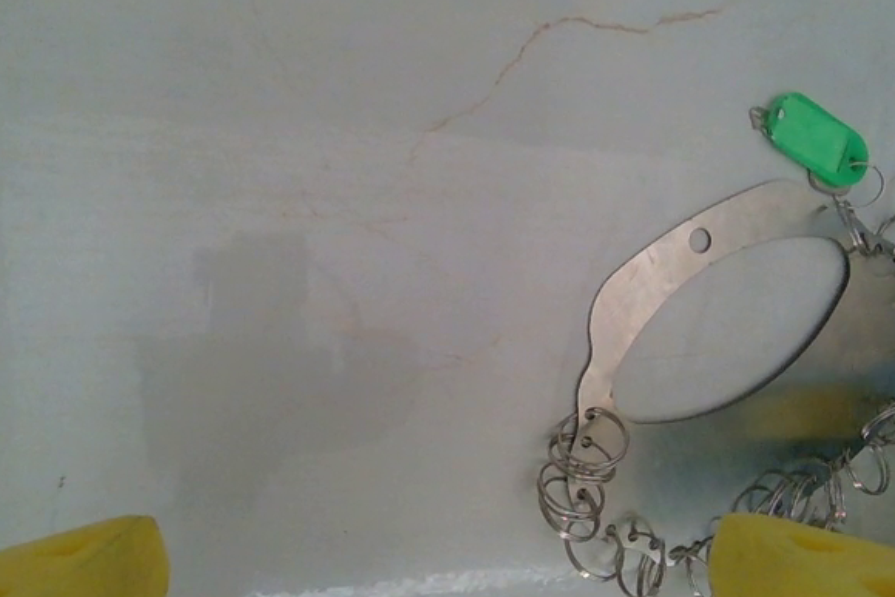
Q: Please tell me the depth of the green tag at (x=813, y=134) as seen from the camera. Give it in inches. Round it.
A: 9 in.
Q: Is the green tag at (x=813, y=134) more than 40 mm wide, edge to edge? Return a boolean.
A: False
